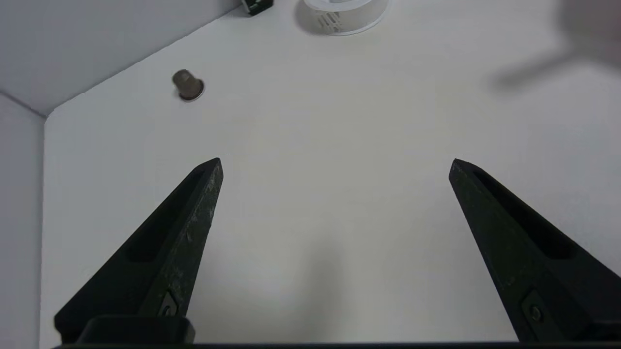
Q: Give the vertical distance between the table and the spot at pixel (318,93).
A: 0.000 m
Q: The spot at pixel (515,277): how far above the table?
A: 0.162 m
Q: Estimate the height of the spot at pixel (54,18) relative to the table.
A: 0.096 m
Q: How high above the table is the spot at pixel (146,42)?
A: 0.019 m
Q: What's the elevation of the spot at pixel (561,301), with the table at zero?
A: 0.176 m
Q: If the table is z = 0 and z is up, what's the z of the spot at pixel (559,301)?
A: 0.175 m
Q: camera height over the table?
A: 0.261 m
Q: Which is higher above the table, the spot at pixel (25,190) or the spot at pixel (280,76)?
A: the spot at pixel (25,190)
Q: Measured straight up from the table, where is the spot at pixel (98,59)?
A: 0.031 m
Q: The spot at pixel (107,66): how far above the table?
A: 0.016 m
